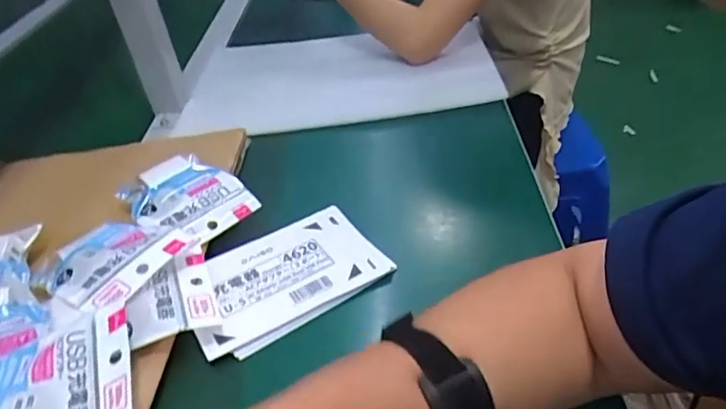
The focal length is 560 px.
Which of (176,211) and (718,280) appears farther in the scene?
(176,211)

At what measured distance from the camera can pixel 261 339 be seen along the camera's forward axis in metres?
0.426

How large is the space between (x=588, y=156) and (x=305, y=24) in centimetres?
60.1

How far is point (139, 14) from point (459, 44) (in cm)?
40.3

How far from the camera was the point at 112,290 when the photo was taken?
16.50 inches

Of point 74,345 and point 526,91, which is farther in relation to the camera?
point 526,91

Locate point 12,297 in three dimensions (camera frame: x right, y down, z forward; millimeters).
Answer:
(-281, 74, 450)

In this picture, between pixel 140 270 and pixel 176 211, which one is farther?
pixel 176 211

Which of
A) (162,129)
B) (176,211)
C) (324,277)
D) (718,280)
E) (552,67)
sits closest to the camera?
(718,280)

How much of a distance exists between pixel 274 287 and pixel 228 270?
0.158ft

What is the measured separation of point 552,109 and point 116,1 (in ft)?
2.205

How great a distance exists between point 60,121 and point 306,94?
1.876 feet

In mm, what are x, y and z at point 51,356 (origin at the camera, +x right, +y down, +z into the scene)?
(-209, 102, 377)

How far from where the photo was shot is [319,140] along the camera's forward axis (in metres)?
0.656

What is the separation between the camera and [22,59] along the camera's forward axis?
0.957m

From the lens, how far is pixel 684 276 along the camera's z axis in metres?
0.253

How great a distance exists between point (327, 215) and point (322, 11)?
0.636m

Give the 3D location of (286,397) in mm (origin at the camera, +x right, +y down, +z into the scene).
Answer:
(-34, 86, 251)

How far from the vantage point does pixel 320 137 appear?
26.00 inches

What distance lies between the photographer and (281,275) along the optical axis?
480mm

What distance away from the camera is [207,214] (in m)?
0.511

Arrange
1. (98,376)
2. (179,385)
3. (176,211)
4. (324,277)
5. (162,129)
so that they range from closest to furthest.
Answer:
1. (98,376)
2. (179,385)
3. (324,277)
4. (176,211)
5. (162,129)

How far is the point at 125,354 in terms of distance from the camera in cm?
37.2
